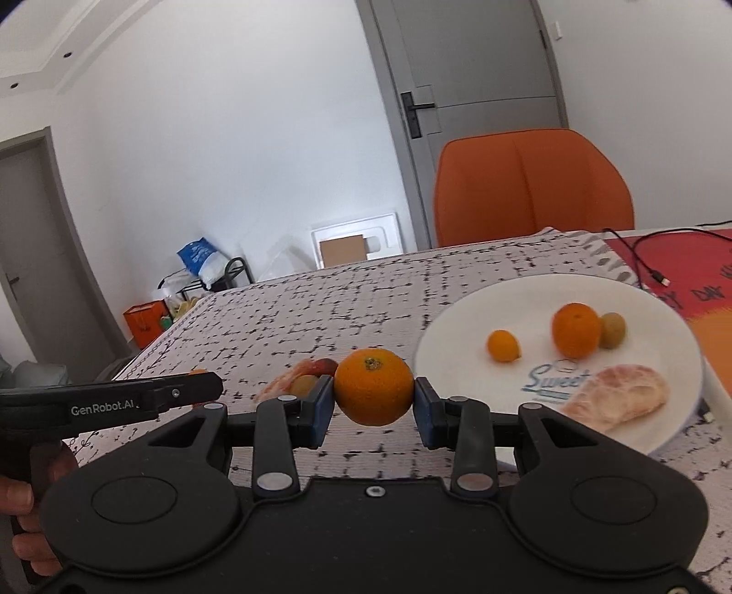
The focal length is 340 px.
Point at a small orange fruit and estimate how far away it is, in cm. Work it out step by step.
Location: (372, 384)
Edge pixels: (334, 387), (413, 387)
Size in the image = 413 - 334 = 79 px
Physical size ≈ 3.0 cm
Depth = focal length · physical size / size in the image = 340 · 3.0 / 79 = 12.9 cm
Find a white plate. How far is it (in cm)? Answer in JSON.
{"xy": [451, 355], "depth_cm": 24.5}
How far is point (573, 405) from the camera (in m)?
0.172
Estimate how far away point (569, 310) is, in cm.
22.3
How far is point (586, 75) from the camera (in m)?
0.958
